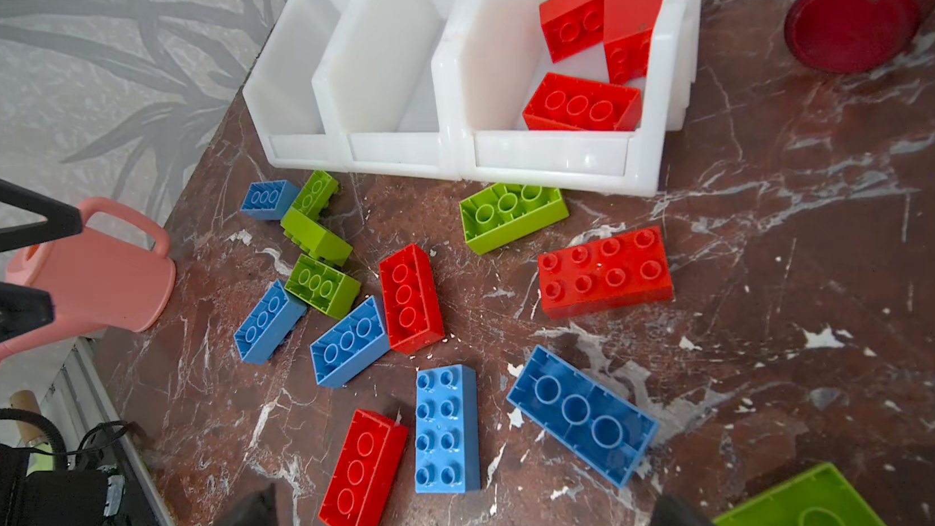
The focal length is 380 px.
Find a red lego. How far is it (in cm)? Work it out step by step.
Position in the image: (363, 474)
Opposite edges: (335, 468), (391, 488)
Apparent span = sqrt((391 - 335)**2 + (488 - 468)**2) = 59 px
Physical span ~ 3.7 cm
Distance from the camera = focal length * physical span / apparent span = 380 * 3.7 / 59 = 23.8 cm
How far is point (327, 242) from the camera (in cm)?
31.1
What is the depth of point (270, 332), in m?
0.319
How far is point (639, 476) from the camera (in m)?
0.180
